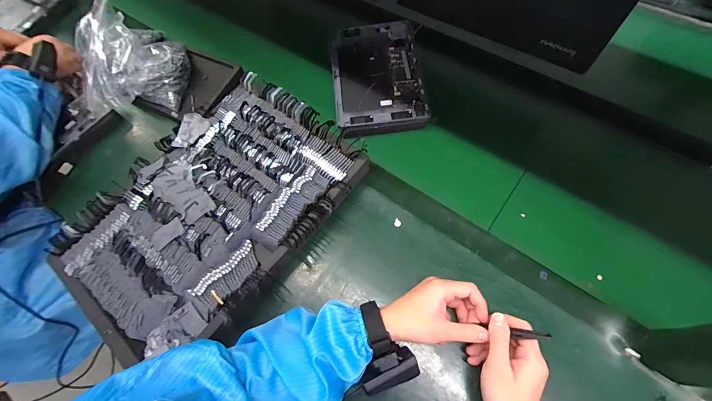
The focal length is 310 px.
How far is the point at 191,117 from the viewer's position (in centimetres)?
54.3

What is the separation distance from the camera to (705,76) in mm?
652

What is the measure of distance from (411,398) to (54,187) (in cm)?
70.0

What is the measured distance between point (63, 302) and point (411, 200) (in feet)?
2.271

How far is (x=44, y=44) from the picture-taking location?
0.575m

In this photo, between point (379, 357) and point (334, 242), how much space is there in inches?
7.17

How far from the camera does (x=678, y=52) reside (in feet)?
2.203

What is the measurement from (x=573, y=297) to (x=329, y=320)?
32.4 centimetres

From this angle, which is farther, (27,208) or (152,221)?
(27,208)

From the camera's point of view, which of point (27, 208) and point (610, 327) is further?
point (27, 208)

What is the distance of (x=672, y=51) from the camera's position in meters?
0.677

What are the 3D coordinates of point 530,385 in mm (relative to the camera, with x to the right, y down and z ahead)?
(182, 192, 327)

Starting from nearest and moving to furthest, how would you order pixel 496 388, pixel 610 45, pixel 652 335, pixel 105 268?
pixel 496 388
pixel 652 335
pixel 105 268
pixel 610 45

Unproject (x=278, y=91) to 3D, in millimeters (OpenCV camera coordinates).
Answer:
(-136, -191, 552)

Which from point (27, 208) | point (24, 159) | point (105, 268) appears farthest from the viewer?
point (27, 208)

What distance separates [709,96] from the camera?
2.144 feet

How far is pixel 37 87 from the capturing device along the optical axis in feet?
1.755

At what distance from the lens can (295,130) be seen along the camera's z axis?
51.5 cm

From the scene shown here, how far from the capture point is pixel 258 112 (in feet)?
1.754

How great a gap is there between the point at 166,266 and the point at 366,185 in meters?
0.316

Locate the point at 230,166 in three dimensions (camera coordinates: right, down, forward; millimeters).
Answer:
(-201, -55, 500)

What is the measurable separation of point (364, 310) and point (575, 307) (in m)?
0.278

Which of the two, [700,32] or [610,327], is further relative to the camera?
[700,32]
